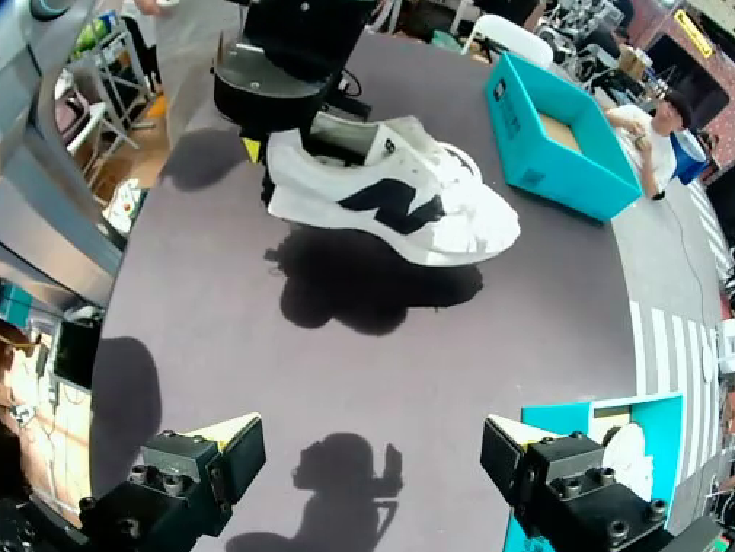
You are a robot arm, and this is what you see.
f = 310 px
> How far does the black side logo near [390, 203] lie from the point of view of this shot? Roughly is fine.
27 centimeters from the camera.
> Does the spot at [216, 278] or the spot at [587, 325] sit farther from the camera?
The spot at [587, 325] is more distant.
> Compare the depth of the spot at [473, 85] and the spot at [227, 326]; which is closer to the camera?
Should be the spot at [227, 326].
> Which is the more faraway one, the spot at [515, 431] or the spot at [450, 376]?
The spot at [450, 376] is deeper.
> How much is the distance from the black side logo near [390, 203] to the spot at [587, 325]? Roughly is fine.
Around 44 centimeters.
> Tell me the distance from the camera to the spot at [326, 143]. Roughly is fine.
Maybe 27 centimeters.
